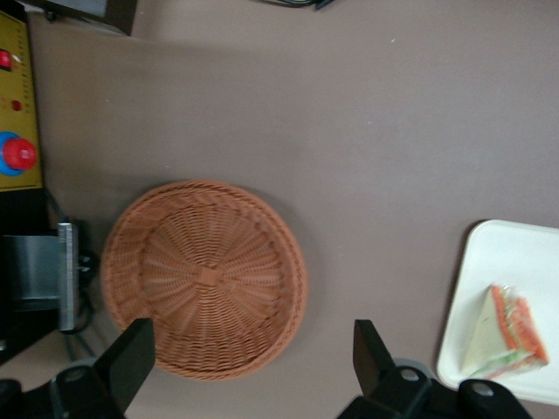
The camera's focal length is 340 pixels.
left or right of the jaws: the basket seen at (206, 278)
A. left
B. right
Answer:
A
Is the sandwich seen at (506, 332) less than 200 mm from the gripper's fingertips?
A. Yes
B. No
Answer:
B
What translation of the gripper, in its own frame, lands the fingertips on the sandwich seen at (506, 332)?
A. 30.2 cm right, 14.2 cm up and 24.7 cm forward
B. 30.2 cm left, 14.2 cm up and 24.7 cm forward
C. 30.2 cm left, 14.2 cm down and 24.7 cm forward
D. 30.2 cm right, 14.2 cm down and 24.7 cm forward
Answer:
D
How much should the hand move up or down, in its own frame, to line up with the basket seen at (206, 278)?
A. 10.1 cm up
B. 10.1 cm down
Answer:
B
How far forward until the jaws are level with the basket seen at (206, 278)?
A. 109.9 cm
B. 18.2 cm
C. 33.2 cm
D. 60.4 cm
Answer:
C
